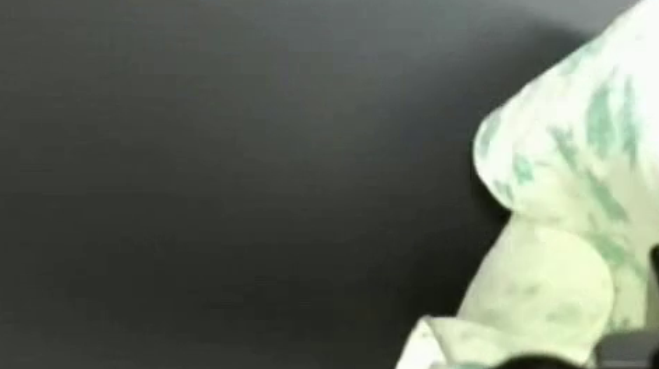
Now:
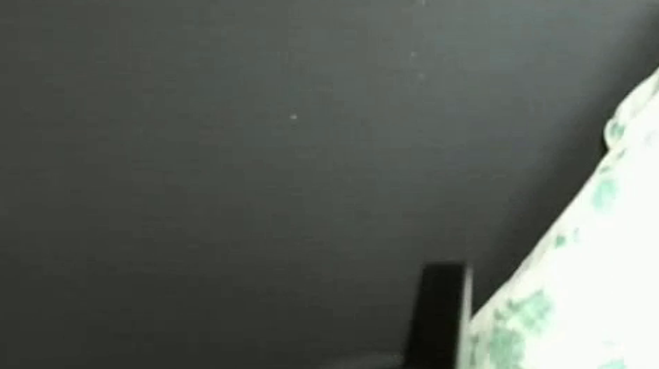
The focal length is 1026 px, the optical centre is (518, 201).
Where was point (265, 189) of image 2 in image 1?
[16, 36]
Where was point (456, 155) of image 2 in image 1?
[217, 31]
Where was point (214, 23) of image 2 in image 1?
out of view
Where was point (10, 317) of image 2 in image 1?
out of view
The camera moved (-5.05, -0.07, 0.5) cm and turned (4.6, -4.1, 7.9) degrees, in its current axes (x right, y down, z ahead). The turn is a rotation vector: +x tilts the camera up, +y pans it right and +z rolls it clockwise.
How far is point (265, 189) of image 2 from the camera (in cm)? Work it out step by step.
Same point in image 1: (16, 36)
Lens distortion: small
Without the rotation = (16, 36) rotated by (-4.6, 4.1, -7.9) degrees = (95, 186)
Shift in x = 95 - 265 = -170 px
Pixels from centre = 95 - 518 = -423 px
Depth = (focal length * move right - pixels from centre * move ahead) / shift = (1026 * (-5.05) - (-423) * 0.5) / (-170) = (-5181.3 - (-211.5)) / (-170) = -4969.8 / (-170) = 29.2 cm
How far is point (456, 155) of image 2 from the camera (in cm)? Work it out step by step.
Same point in image 1: (217, 31)
Lens distortion: small
Without the rotation = (217, 31) rotated by (-4.6, 4.1, -7.9) degrees = (283, 154)
Shift in x = 283 - 456 = -173 px
Pixels from centre = 283 - 518 = -235 px
Depth = (focal length * move right - pixels from centre * move ahead) / shift = (1026 * (-5.05) - (-235) * 0.5) / (-173) = (-5181.3 - (-117.5)) / (-173) = -5063.8 / (-173) = 29.3 cm
